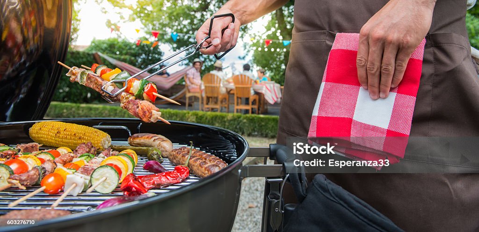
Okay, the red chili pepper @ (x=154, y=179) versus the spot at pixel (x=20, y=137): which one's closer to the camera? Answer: the red chili pepper @ (x=154, y=179)
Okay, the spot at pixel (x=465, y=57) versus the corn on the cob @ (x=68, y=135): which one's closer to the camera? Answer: the spot at pixel (x=465, y=57)
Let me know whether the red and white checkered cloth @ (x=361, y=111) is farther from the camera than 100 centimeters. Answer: no
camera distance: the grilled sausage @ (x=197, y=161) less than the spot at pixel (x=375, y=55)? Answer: no
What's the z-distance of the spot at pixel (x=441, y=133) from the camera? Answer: 62.6 centimeters
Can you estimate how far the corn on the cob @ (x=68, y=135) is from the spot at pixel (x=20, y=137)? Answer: 13.6 centimeters
